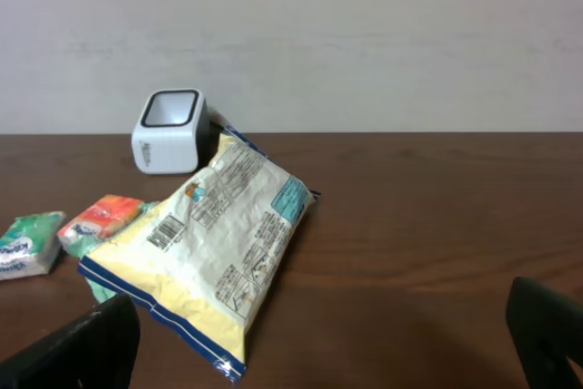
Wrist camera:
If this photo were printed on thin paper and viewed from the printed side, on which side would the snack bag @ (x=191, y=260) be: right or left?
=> left
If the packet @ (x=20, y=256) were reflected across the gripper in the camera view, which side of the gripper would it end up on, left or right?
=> right
